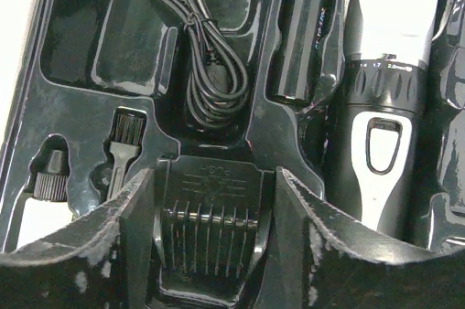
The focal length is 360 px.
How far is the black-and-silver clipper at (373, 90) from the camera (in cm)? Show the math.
Real size: about 3.4 cm
Opposite edges: (341, 86), (424, 98)
Apparent size = sqrt((424 - 341)^2 + (98 - 86)^2) = 84 px
Distance = focal length * real size / apparent size = 360 * 3.4 / 84 = 14.6 cm
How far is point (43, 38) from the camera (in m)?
0.161
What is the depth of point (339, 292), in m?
0.072
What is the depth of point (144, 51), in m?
0.200
